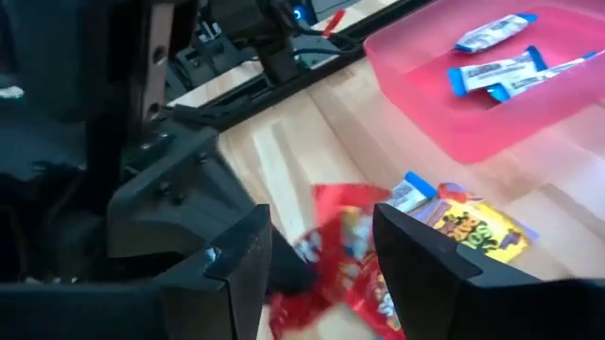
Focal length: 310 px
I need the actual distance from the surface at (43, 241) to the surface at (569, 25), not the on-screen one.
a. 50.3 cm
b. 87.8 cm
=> a
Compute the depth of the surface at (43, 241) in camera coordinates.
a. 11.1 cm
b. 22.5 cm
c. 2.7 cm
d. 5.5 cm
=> a
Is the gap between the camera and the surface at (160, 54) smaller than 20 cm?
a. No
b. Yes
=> b
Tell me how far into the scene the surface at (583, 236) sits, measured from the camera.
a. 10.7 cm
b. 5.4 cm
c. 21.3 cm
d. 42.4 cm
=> c
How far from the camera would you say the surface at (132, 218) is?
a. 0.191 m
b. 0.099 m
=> b
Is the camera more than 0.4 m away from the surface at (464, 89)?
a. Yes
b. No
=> b
